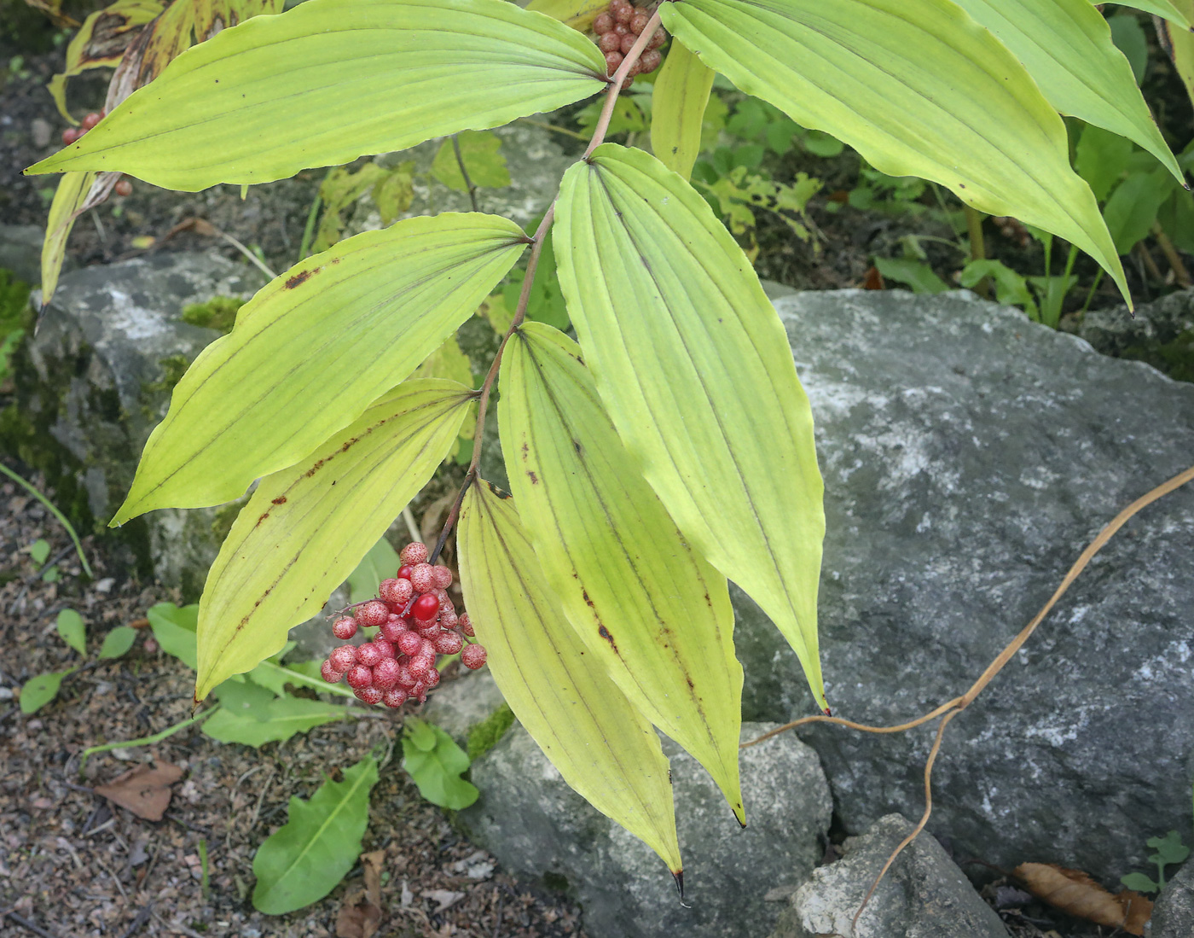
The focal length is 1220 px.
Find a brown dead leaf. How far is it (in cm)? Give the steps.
Position in the image: (143, 790)
Edges: (97, 794), (182, 776)
Apparent size = √((182 − 97)² + (794 − 776)²) = 87 px
Actual size ≈ 3.1 cm
Depth = focal length × actual size ÷ apparent size = 1220 × 3.1 ÷ 87 = 43.5 cm
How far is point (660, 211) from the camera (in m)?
0.263
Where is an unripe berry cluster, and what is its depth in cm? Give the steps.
Position in the image: (402, 635)
Edges: (356, 696), (451, 573)
Apparent size = √((451 − 356)² + (696 − 573)²) = 155 px
Actual size ≈ 3.6 cm
Depth = focal length × actual size ÷ apparent size = 1220 × 3.6 ÷ 155 = 28.3 cm
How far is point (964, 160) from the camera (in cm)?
25.5
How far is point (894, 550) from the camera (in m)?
0.392
